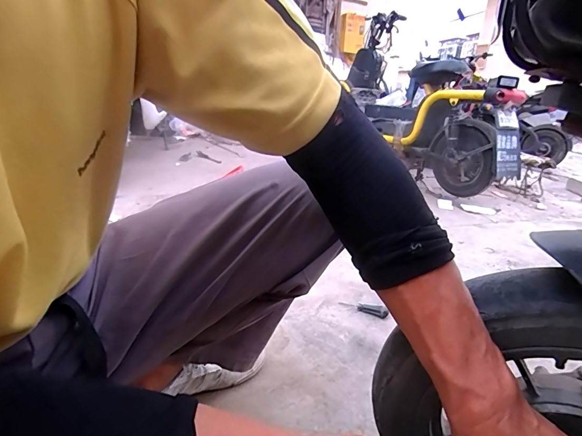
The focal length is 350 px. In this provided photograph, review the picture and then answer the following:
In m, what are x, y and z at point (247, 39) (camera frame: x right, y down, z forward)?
(-0.030, -0.125, 0.251)

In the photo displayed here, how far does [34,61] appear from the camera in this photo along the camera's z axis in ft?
0.663

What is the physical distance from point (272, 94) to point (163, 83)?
0.284 ft

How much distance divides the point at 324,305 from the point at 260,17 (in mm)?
715

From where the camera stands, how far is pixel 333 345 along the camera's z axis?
729 millimetres

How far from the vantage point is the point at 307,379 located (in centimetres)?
64.4

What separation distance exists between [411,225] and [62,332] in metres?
0.344

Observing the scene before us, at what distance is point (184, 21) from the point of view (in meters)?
0.246

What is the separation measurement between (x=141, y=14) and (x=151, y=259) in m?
0.258

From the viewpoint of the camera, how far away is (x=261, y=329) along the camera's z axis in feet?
1.795

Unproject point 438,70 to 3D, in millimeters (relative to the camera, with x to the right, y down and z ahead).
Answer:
(770, -767, 1751)

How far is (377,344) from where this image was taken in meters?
0.738

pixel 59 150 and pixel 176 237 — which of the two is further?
pixel 176 237

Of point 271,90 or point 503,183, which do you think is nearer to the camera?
point 271,90

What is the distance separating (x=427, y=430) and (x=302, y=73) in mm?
386

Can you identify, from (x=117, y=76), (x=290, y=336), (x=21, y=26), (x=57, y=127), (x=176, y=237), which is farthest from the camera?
(x=290, y=336)

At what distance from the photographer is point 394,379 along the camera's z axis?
35.1 cm

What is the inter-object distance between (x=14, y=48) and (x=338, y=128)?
8.00 inches

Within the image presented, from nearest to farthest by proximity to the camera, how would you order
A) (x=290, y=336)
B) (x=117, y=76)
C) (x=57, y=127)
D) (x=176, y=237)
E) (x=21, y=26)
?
(x=21, y=26)
(x=57, y=127)
(x=117, y=76)
(x=176, y=237)
(x=290, y=336)

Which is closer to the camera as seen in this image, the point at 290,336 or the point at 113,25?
the point at 113,25

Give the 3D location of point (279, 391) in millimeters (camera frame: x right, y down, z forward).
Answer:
(-18, 302, 614)

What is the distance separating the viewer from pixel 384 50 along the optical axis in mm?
2153

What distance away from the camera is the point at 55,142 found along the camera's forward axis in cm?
23.3
